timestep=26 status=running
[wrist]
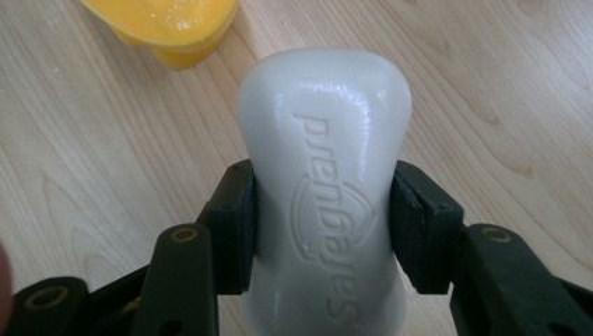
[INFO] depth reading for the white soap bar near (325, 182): 0.08 m.
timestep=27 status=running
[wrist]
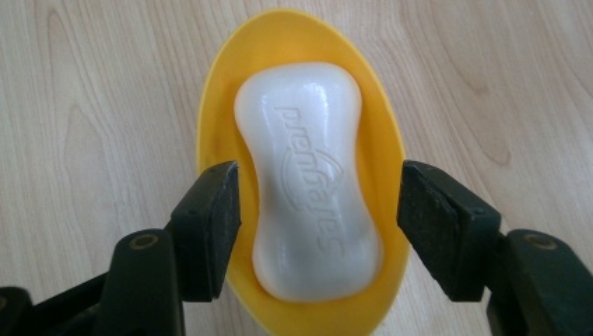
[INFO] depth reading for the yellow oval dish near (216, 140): 0.11 m.
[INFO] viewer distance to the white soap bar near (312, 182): 0.11 m.
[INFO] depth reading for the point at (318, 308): 0.12 m.
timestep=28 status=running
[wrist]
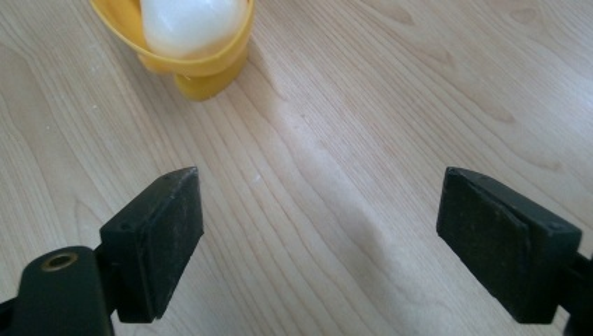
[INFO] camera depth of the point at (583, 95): 0.17 m.
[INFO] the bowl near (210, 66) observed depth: 0.14 m.
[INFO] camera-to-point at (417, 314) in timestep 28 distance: 0.14 m.
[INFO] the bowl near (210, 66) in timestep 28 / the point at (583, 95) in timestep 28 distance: 0.20 m.
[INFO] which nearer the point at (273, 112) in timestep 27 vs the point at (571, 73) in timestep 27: The point at (273, 112) in timestep 27.
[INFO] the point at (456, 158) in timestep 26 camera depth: 0.17 m.
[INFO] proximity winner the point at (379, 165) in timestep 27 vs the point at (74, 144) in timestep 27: The point at (379, 165) in timestep 27.
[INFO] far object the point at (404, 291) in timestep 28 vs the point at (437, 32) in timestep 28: The point at (437, 32) in timestep 28.
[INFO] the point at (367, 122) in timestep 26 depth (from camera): 0.08 m.
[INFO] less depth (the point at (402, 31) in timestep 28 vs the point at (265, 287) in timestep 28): The point at (265, 287) in timestep 28.
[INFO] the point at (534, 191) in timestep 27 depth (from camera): 0.17 m.
